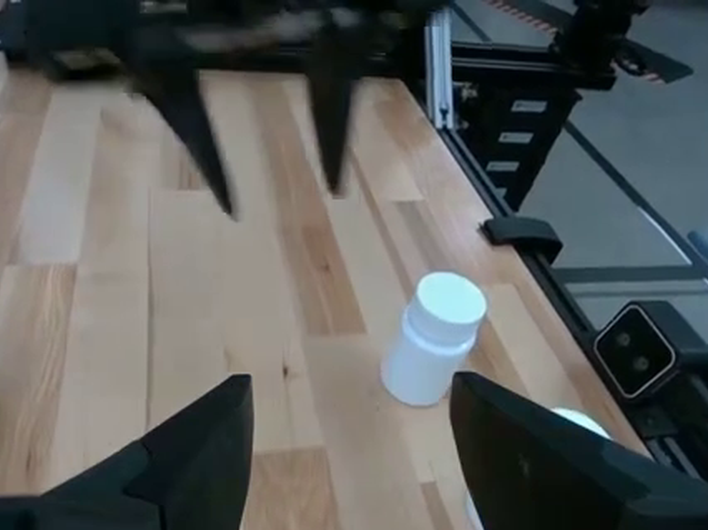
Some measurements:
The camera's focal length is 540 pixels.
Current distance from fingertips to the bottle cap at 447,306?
16 cm
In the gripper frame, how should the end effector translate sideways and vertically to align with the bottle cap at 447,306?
right by 6 cm, then down by 4 cm
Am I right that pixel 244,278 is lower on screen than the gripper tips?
no
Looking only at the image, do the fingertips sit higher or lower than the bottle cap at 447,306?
lower
